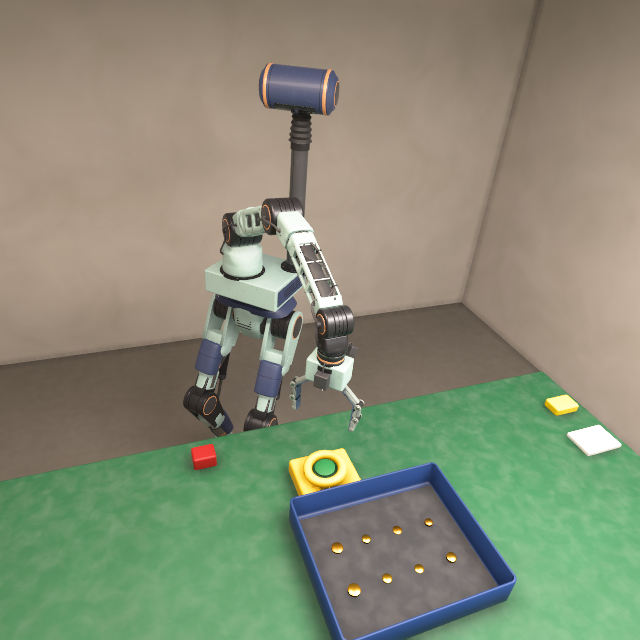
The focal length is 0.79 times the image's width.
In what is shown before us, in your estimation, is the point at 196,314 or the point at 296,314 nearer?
the point at 296,314

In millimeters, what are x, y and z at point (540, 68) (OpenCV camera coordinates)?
(1199, -1368, 2765)

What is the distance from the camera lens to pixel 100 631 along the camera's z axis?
98.8cm

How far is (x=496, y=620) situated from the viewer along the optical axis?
1.063 m

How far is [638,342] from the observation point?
95.55 inches

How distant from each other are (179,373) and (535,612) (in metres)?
2.126

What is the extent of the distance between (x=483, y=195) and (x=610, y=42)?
1.071m

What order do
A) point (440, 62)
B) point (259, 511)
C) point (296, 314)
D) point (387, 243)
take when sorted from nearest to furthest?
point (259, 511)
point (296, 314)
point (440, 62)
point (387, 243)

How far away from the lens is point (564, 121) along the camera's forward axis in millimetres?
2662

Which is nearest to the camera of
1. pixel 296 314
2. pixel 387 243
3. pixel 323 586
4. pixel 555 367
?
pixel 323 586

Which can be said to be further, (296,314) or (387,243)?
(387,243)

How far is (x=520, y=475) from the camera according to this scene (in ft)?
4.607

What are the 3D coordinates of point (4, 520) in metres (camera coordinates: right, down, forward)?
(-0.728, 0.463, 1.173)

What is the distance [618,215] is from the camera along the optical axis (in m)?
2.440

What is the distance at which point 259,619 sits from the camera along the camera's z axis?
1.029m

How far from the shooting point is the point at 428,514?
1263mm

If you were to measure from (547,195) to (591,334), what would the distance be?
0.802m

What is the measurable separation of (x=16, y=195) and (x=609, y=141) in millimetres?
2795

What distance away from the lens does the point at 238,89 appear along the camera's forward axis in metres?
2.424

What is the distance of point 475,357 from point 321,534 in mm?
2173

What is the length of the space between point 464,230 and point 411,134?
807 mm

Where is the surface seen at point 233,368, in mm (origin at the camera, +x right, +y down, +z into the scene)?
(-486, 273, 2859)

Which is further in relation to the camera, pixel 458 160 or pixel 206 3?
pixel 458 160
